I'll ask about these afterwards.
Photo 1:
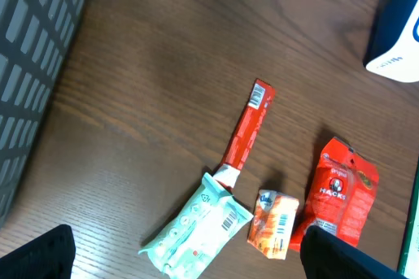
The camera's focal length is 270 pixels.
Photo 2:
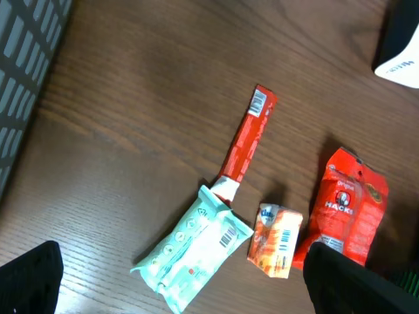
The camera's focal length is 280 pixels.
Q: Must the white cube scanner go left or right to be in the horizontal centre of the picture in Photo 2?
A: left
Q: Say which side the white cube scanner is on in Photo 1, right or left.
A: right
